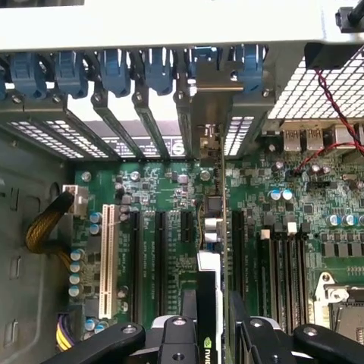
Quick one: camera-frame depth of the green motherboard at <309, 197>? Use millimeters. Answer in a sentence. The green motherboard at <309, 197> appears at a camera distance of 240mm.
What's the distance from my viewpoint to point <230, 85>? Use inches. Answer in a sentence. In camera coordinates, point <230, 85> has a depth of 5.2in.
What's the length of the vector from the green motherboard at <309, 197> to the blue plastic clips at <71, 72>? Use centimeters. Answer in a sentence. A straight line from the green motherboard at <309, 197> to the blue plastic clips at <71, 72> would be 19.7cm long.
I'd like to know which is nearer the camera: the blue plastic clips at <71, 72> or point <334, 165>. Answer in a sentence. Of the blue plastic clips at <71, 72> and point <334, 165>, the camera is closer to the blue plastic clips at <71, 72>.
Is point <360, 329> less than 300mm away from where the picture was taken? yes
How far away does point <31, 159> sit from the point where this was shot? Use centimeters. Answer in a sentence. Measured from the camera, point <31, 159> is 20.4cm away.
